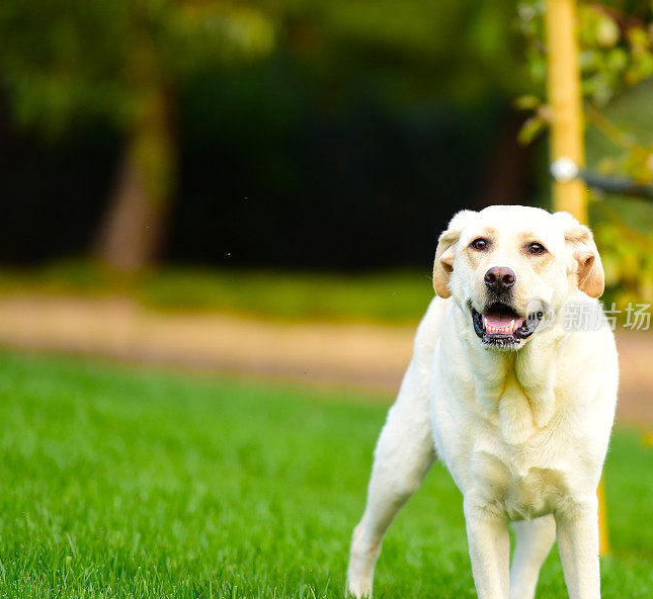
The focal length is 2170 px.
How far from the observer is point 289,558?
348 inches

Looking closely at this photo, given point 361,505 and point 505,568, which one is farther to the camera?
point 361,505

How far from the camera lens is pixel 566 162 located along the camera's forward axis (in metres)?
10.6

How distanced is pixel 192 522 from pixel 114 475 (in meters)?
1.69

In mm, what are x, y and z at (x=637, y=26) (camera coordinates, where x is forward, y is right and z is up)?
(11271, 1611, 1414)

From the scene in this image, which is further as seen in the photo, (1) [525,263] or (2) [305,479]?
(2) [305,479]

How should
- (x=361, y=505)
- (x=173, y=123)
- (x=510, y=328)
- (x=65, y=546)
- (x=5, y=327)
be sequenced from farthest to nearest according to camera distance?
1. (x=173, y=123)
2. (x=5, y=327)
3. (x=361, y=505)
4. (x=65, y=546)
5. (x=510, y=328)

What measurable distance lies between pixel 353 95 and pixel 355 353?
1357 cm

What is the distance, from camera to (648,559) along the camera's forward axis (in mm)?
12466

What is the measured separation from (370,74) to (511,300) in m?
31.3

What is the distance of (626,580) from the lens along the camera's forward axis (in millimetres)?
9488

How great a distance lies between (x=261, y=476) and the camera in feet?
45.3

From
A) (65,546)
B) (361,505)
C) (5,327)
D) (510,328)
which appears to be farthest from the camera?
(5,327)

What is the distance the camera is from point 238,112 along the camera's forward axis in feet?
141

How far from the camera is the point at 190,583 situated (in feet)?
23.7

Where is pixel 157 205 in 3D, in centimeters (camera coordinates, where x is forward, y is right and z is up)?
(3710, -288, 160)

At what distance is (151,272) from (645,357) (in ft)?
33.6

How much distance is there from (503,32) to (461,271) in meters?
25.1

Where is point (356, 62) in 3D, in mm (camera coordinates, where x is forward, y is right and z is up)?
(35777, 499, 3902)

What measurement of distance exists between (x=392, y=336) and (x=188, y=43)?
17.5ft

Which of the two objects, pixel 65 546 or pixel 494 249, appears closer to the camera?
pixel 494 249

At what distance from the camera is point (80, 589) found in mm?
6660

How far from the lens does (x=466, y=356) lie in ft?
21.7
